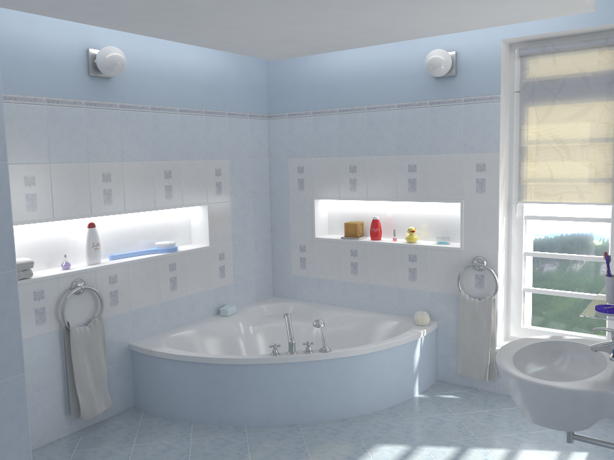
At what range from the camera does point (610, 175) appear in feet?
11.9

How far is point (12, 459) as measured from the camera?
1803 mm

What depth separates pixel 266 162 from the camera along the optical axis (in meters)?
4.96

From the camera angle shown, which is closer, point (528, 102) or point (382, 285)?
point (528, 102)

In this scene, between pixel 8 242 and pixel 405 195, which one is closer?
pixel 8 242

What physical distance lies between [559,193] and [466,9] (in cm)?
149

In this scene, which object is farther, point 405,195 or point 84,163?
point 405,195

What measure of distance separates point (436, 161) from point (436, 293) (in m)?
0.96

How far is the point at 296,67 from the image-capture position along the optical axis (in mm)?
4720

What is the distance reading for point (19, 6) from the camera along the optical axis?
8.84 ft

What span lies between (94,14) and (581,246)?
324cm

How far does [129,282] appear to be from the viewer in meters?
3.86

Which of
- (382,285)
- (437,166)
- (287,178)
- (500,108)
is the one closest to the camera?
(500,108)

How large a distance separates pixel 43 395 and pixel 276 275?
2.19 m

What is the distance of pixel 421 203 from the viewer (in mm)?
4413

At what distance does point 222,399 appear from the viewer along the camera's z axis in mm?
3611

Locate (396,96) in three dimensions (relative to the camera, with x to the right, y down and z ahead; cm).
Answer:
(66, -98, 423)

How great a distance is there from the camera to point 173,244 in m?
4.19

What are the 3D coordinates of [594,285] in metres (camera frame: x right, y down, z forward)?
(1.88, 0.36, 3.79)

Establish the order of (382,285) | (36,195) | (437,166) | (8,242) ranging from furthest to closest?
(382,285) > (437,166) > (36,195) > (8,242)

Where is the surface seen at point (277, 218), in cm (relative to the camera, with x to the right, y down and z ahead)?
(-26, -10, 501)

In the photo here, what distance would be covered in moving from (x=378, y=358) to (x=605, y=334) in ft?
4.88

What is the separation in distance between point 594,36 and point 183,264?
3.16 meters
